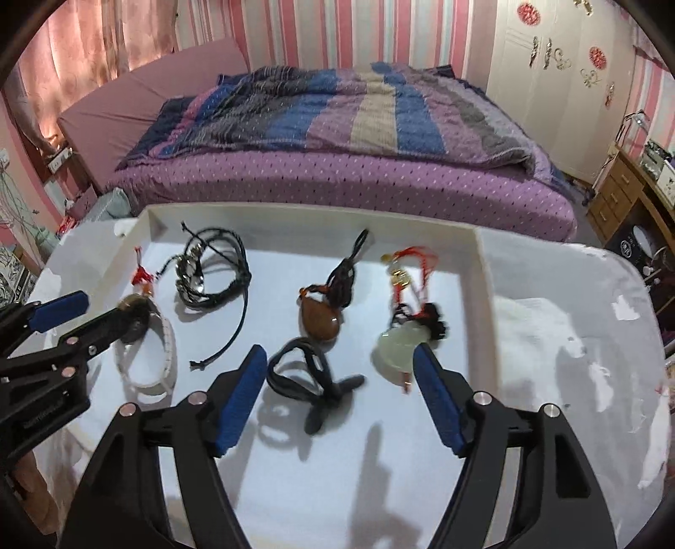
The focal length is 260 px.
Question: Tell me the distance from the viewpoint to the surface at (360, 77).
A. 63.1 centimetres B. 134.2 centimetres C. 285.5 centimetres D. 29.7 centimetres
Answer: B

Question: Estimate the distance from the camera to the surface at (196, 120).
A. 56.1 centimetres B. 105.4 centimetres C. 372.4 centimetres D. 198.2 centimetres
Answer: B

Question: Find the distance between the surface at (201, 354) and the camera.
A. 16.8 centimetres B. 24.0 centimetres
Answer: A

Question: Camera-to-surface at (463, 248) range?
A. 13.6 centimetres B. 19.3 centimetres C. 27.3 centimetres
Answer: B

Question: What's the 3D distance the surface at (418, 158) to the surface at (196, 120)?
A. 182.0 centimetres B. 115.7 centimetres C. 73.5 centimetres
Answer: B

